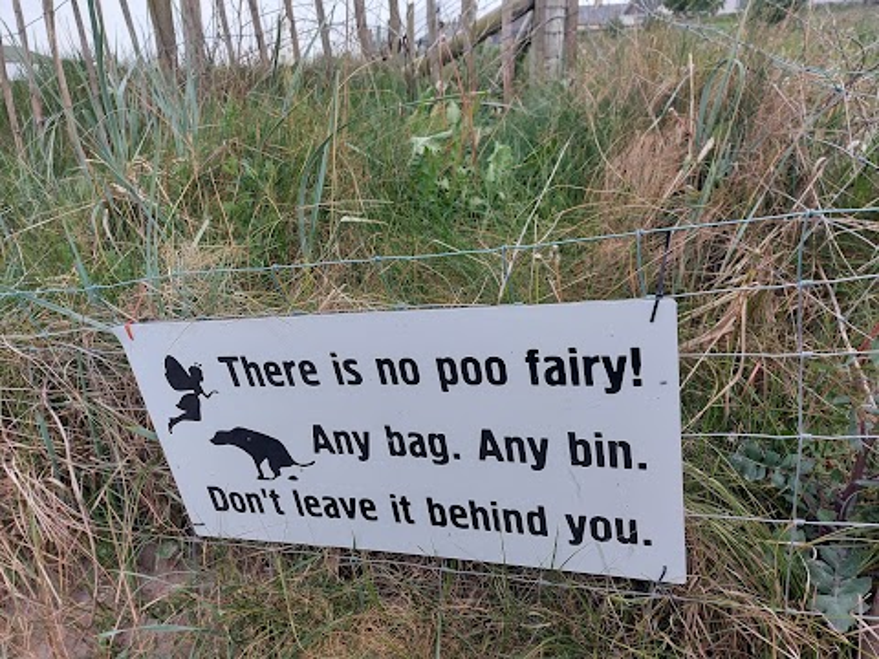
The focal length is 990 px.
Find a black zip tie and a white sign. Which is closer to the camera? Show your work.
Black zip tie: at (661, 273), depth: about 150.3 cm
White sign: at (429, 432), depth: about 167.8 cm
Comparison: 150.3 < 167.8
Closer to the camera: black zip tie
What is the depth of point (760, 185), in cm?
212.9
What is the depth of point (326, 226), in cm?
231.5
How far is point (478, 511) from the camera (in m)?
1.715
